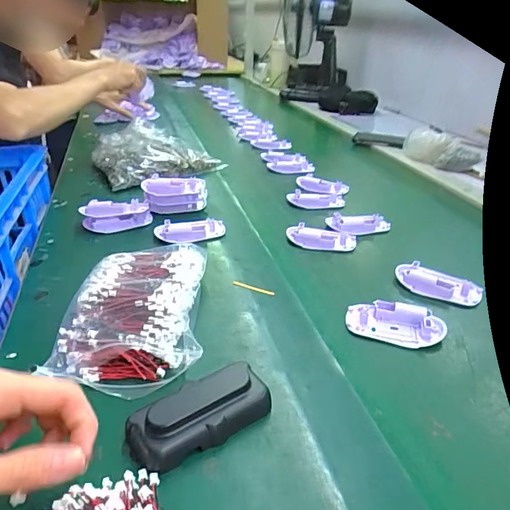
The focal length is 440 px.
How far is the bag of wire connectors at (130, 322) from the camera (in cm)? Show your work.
Edge pixels: (50, 352), (202, 351)
Actual size: about 15.4 cm
Apparent size = sqrt((202 - 50)^2 + (352 - 351)^2) = 152 px
Depth = focal length * actual size / apparent size = 440 * 15.4 / 152 = 44.6 cm
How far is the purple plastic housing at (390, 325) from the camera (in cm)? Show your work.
Edge pixels: (346, 312), (446, 334)
Actual size: about 10.7 cm
Apparent size = sqrt((446 - 346)^2 + (334 - 312)^2) = 102 px
Depth = focal length * actual size / apparent size = 440 * 10.7 / 102 = 46.2 cm
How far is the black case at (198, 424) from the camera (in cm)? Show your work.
Edge pixels: (129, 452), (264, 382)
Actual size: about 11.5 cm
Apparent size = sqrt((264 - 129)^2 + (452 - 382)^2) = 152 px
Depth = focal length * actual size / apparent size = 440 * 11.5 / 152 = 33.3 cm
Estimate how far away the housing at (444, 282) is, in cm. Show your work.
Edge pixels: (394, 269), (480, 302)
Actual size: about 11.0 cm
Apparent size = sqrt((480 - 394)^2 + (302 - 269)^2) = 92 px
Depth = focal length * actual size / apparent size = 440 * 11.0 / 92 = 52.6 cm
